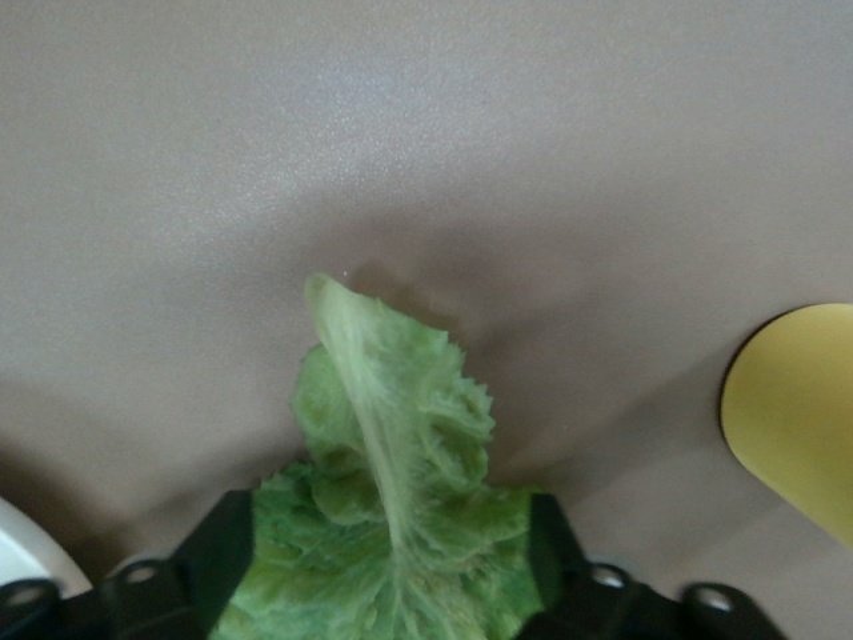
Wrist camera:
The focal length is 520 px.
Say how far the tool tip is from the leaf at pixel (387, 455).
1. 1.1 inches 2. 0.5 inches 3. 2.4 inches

1

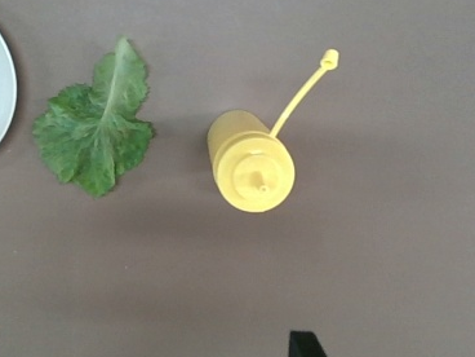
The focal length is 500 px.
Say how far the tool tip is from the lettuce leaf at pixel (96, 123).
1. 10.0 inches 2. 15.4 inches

2

